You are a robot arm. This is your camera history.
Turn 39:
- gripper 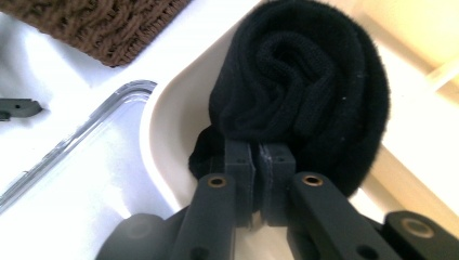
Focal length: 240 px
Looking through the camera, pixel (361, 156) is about 2.7 in away.
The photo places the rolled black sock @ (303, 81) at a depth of 3.0 in.
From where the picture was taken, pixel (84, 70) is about 7.4 in away.
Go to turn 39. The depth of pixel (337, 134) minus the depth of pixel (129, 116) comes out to -4.0 in.
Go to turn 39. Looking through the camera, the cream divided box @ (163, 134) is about 3.4 in away.
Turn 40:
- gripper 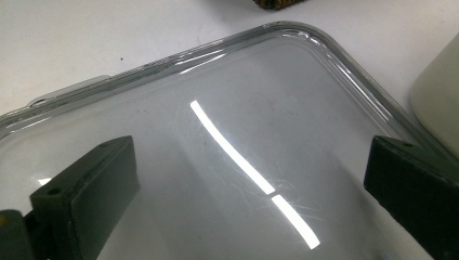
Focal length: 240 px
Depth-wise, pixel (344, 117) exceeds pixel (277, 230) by 0.9 in.
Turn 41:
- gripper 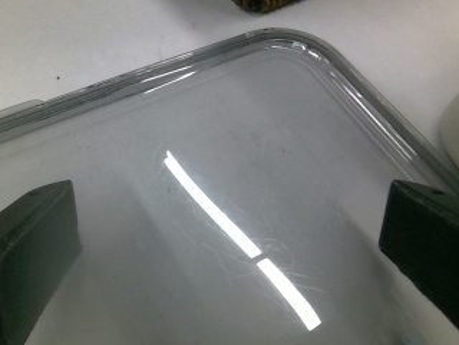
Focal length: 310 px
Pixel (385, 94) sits 5.5 in from the camera.
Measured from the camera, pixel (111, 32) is 5.9 in away.
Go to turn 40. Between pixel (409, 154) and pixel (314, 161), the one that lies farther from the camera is pixel (314, 161).
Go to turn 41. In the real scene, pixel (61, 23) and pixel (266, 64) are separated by 4.2 in, point to point.
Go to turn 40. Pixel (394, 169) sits 2.8 in from the camera.
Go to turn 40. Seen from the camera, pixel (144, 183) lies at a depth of 4.1 in.
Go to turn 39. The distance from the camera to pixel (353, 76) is 2.7 in.
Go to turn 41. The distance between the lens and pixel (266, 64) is 5.6 in.
